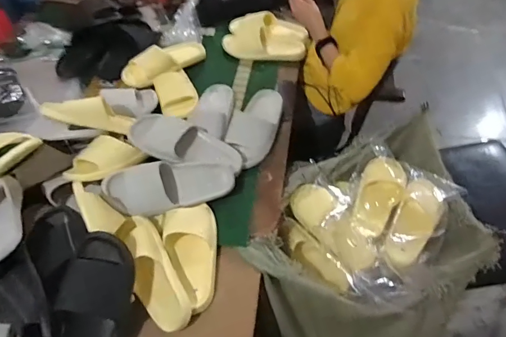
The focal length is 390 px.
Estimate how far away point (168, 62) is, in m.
1.152
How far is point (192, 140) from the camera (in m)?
0.903
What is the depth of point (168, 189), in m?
0.816
